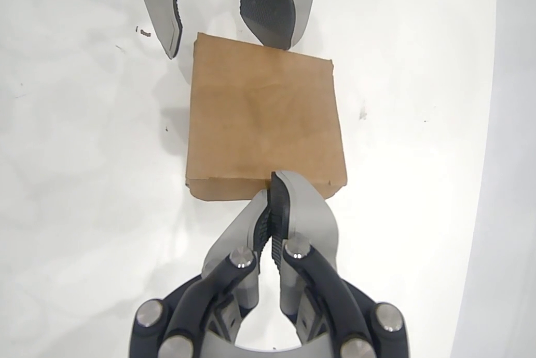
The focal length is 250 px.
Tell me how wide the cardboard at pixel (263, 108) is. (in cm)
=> 7.9cm
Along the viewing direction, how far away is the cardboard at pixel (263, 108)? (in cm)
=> 12.8cm
